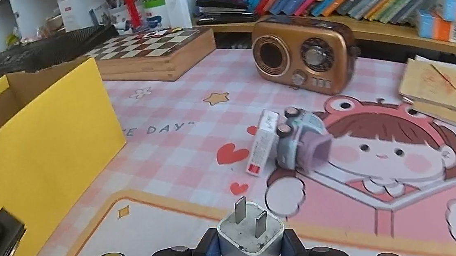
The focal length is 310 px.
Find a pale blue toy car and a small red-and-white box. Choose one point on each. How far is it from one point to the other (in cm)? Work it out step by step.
Pale blue toy car: pixel (302, 141), depth ≈ 26.4 cm
Small red-and-white box: pixel (262, 147), depth ≈ 26.1 cm
Offset across the image ≈ 3.6 cm
Depth offset = 26.4 − 26.1 = 0.3 cm
Distance = √(offset across the image² + depth offset²) = √(3.6² + 0.3²) = 3.6 cm
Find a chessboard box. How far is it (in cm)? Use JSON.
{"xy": [155, 49], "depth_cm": 48.3}
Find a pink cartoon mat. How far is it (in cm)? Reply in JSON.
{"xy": [341, 218], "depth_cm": 23.7}
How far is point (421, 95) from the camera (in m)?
0.34
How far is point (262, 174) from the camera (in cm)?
28.8
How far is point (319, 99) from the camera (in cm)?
37.6
